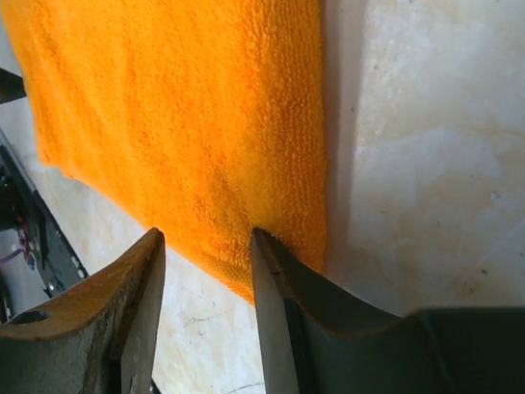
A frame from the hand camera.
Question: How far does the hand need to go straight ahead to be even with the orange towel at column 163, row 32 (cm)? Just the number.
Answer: 7.1

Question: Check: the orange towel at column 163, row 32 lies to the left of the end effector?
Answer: Yes.

